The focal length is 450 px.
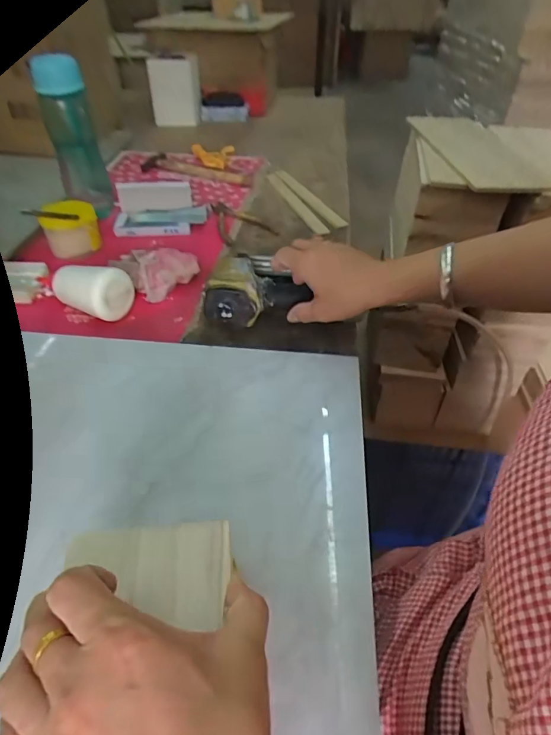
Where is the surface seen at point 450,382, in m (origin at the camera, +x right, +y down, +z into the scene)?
(0.276, 0.023, 0.710)

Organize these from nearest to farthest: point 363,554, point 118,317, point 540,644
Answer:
point 540,644 < point 363,554 < point 118,317

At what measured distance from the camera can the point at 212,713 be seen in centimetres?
18.2

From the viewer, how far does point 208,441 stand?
0.425 m

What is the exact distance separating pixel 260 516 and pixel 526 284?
28.9 centimetres

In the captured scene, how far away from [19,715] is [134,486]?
19.0 centimetres

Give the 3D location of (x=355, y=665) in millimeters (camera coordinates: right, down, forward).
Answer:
(52, 193, 291)

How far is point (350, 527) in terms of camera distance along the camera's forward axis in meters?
0.362

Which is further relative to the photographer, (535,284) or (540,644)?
(535,284)

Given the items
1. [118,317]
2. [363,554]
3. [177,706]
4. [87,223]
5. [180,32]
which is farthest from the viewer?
[180,32]

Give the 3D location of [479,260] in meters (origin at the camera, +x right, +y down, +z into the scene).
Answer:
(0.178, -0.093, 0.393)

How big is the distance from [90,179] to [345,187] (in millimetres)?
474

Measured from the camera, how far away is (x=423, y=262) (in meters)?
0.420

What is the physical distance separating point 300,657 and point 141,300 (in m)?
0.455

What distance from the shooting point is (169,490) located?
1.247 feet

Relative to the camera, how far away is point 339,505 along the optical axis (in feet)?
1.228

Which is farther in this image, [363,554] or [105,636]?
[363,554]

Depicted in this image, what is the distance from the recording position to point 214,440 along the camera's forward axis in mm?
427

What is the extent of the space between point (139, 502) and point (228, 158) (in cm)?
83.3

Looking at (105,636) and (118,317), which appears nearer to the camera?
(105,636)

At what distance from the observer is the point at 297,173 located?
0.951 metres

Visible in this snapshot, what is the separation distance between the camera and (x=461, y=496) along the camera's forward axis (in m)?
0.894

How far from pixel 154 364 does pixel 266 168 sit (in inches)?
24.41
